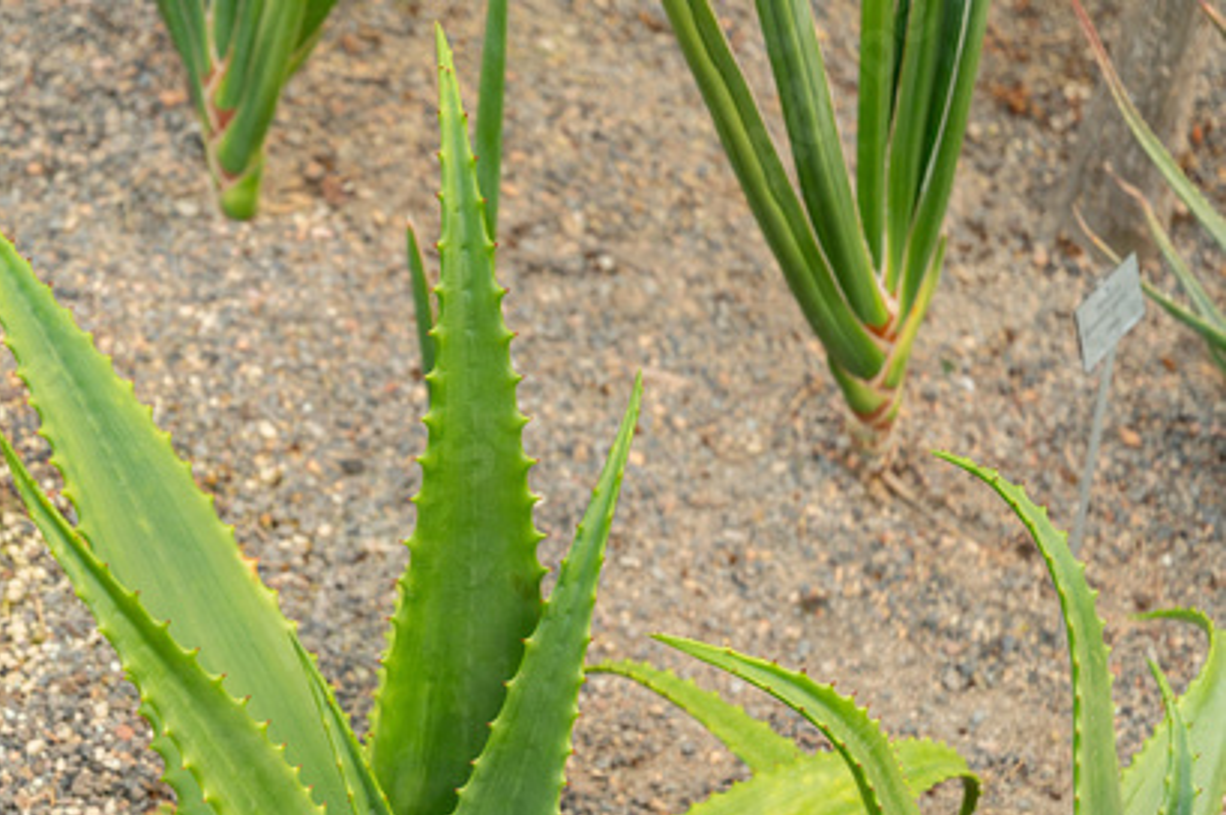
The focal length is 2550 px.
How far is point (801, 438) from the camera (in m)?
2.074
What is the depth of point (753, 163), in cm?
185.3
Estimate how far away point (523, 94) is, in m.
2.249
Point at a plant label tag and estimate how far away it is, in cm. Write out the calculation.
Pixel: (1110, 313)
Edge pixels: (1086, 370), (1134, 256)
Apparent span = √((1134 - 1086)² + (370 - 256)²) = 124 px
Physical span ≈ 8.7 cm
Distance = focal length · physical span / apparent span = 2550 · 8.7 / 124 = 178.9 cm
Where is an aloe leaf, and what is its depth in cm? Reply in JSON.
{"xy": [457, 528], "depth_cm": 132.5}
